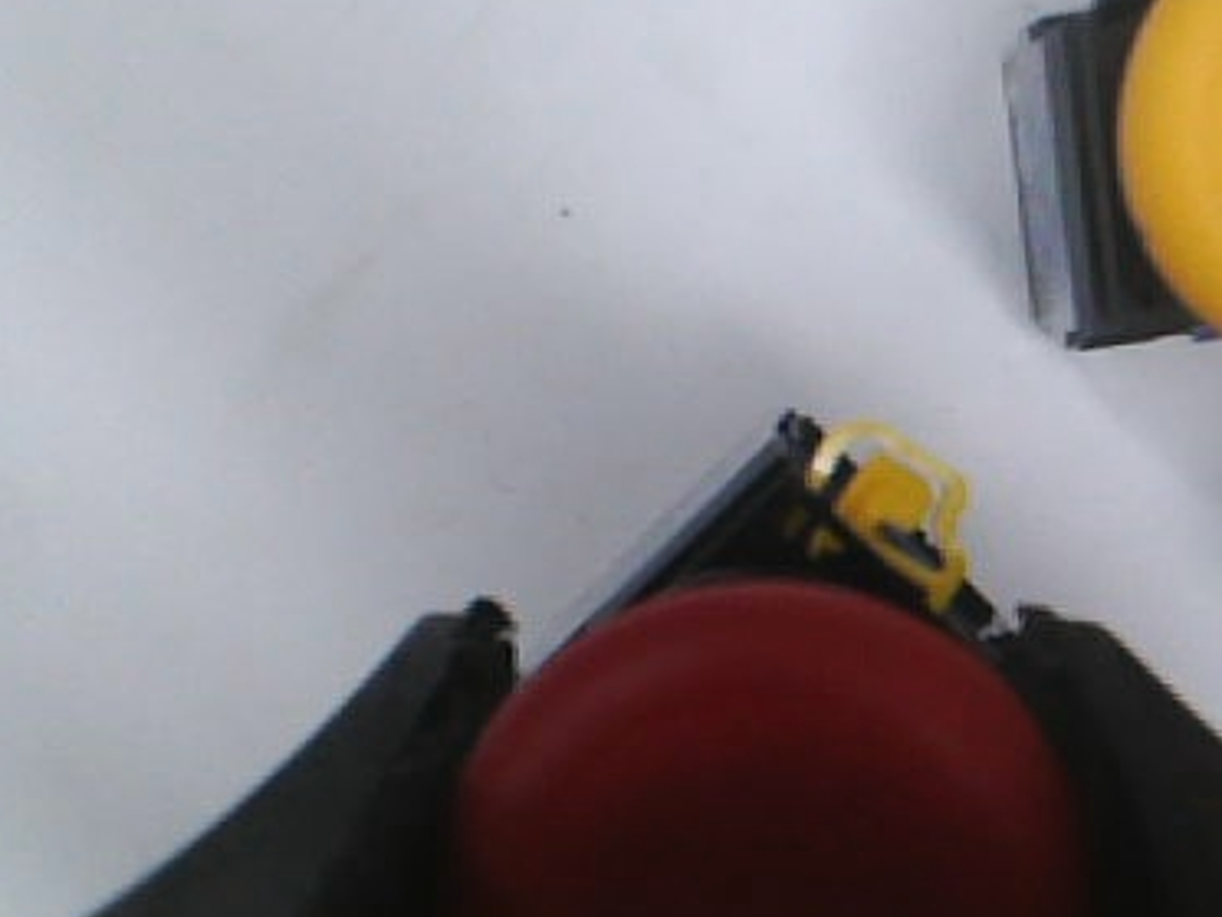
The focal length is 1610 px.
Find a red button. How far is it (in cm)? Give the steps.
Pixel: (770, 908)
Endpoints: (451, 900), (1082, 900)
Size in pixels = 1082 − 451 = 631 px
Actual size ≈ 3.8 cm
Distance = focal length × actual size / size in pixels = 1610 × 3.8 / 631 = 9.7 cm
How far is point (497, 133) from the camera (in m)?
0.20
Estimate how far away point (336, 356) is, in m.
0.20
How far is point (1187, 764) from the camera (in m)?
0.10
